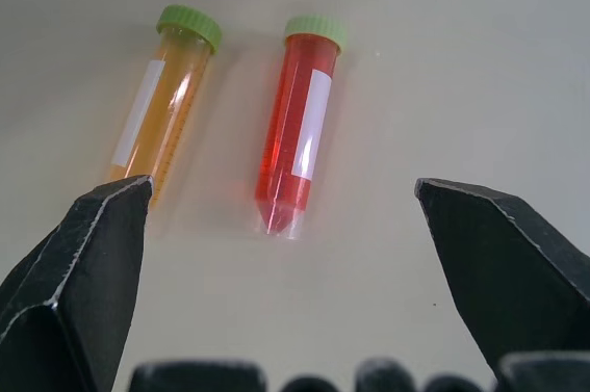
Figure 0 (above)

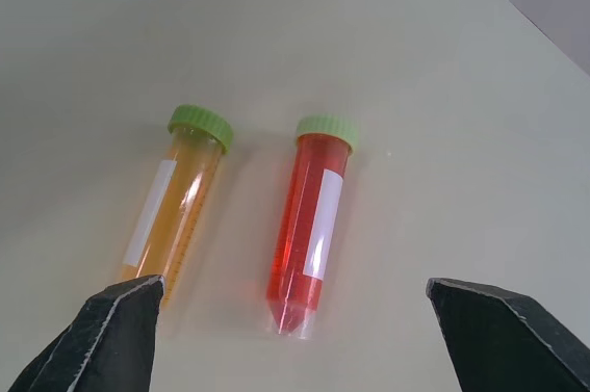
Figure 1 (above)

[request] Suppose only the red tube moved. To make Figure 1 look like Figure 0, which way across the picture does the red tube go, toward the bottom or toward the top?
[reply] toward the top
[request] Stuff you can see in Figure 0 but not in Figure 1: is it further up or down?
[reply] down
